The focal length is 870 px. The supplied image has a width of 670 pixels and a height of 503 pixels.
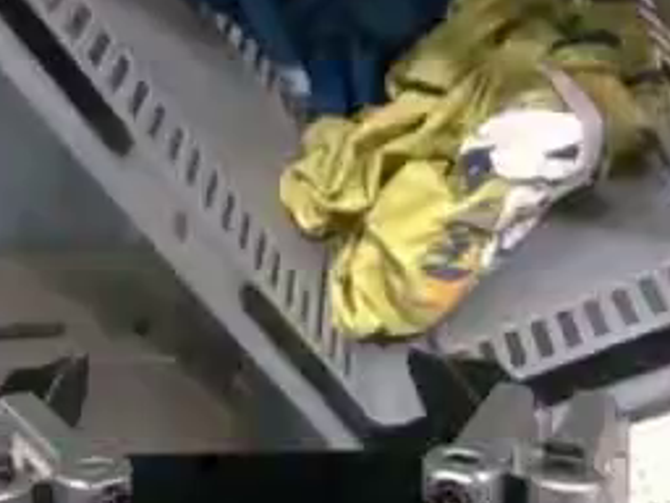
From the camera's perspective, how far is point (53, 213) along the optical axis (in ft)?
1.559

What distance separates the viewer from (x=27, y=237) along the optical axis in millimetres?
486

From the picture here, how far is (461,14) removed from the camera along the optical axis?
0.369 m

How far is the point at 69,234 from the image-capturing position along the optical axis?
48.5cm
